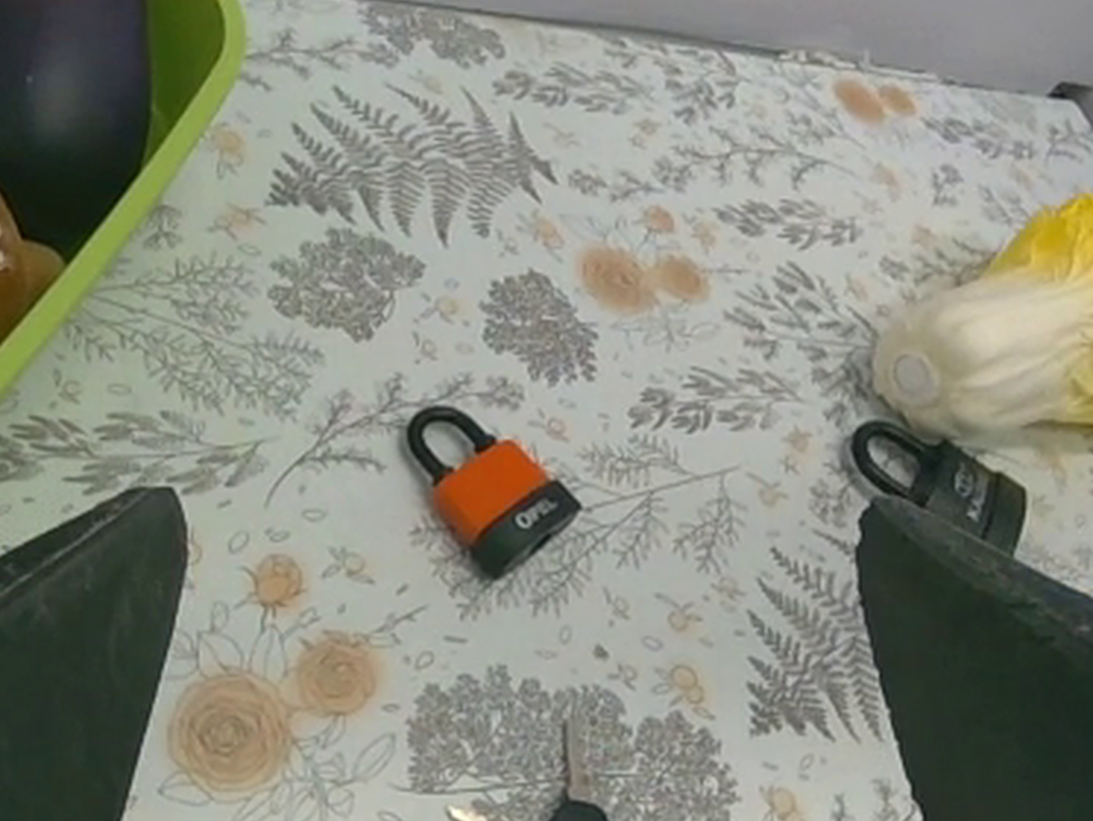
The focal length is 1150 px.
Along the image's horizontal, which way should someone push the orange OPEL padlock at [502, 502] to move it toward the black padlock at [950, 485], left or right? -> right
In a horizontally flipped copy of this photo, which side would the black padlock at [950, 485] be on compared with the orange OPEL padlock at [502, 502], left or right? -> left
